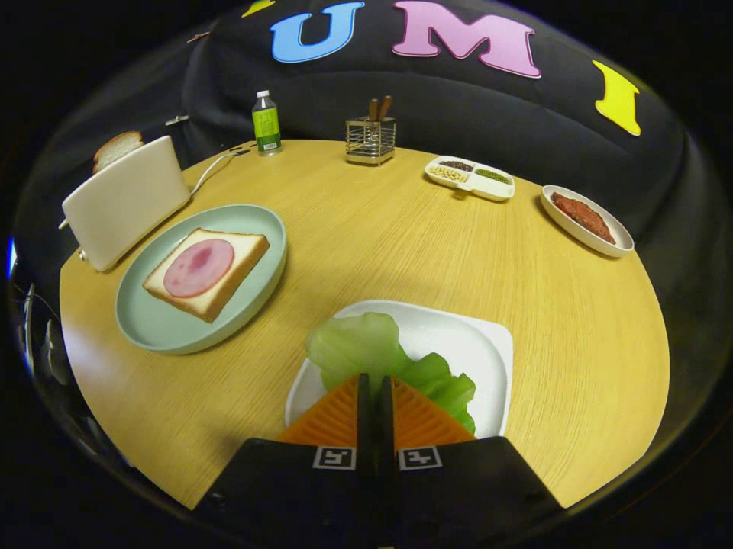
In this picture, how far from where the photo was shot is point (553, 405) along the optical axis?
0.126 m

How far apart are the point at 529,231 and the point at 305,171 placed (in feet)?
1.390

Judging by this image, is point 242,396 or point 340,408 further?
point 242,396

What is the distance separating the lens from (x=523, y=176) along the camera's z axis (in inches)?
19.44

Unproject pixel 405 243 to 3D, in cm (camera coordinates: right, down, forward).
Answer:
(4.1, -3.9, 26.7)

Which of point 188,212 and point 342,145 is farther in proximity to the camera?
point 342,145

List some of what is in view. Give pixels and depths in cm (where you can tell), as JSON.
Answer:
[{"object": "leafy greens", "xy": [360, 347]}, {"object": "toaster", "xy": [127, 200]}, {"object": "bread slice", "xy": [116, 149]}, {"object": "ham-topped bread", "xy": [208, 272], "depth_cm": 19.7}]

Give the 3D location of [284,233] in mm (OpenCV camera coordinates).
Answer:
(-77, -44, 224)

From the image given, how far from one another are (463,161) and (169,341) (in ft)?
1.896

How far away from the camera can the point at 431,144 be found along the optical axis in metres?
0.541

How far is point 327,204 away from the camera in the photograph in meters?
0.338

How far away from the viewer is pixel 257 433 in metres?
0.124

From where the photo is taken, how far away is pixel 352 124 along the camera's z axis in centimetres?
37.6

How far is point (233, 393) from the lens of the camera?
0.145 metres

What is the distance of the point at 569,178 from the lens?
1.394ft

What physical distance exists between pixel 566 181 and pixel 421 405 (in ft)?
2.211

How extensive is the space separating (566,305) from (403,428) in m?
0.226
